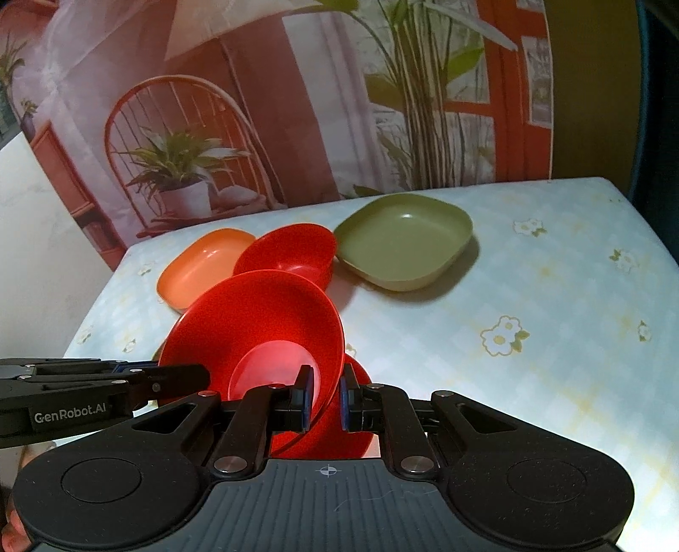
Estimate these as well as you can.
Camera distance of the spot at (267, 154), in centimetres?

roughly 53.6 centimeters

i need the depth for the spot at (192, 136)
I need it in centimetres.

roughly 52.1 centimeters

Tell me the depth offset from the spot at (509, 398) to the spot at (381, 135). I need it in centimetres.

roughly 25.3 centimeters

How much more distant from the viewpoint is the spot at (231, 99) than the spot at (420, 263), in centimetres?

roughly 11.7 centimeters

what depth is the spot at (474, 140) at
I need it in centimetres.

roughly 42.3 centimeters

